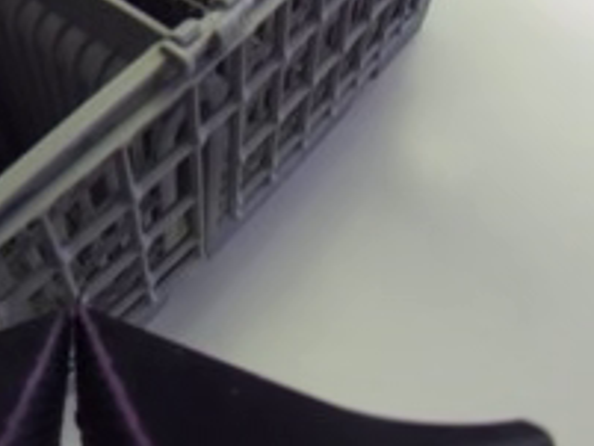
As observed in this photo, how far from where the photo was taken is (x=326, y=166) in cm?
24.0

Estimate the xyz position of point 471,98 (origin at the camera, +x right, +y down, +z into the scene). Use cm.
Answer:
(7.2, -4.7, 26.3)

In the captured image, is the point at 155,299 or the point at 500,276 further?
the point at 500,276

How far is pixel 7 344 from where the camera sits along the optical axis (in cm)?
8.0

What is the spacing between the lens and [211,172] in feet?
0.52

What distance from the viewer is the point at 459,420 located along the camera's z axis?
0.20 meters

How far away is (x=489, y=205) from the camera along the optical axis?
0.24 meters

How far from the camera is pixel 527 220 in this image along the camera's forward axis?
24.1cm

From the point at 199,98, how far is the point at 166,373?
0.07 meters

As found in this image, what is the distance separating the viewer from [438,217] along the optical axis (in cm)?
23.6

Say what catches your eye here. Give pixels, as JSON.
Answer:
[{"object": "basket", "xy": [128, 51]}]

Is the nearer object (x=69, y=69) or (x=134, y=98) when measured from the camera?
(x=134, y=98)

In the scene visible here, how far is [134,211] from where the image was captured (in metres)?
0.13

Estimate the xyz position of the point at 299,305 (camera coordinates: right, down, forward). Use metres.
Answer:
(0.002, 0.026, 0.215)

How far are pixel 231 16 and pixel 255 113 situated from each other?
4.1cm

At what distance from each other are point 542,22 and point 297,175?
0.15 meters

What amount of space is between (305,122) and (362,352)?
0.07 meters

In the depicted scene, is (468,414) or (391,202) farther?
(391,202)
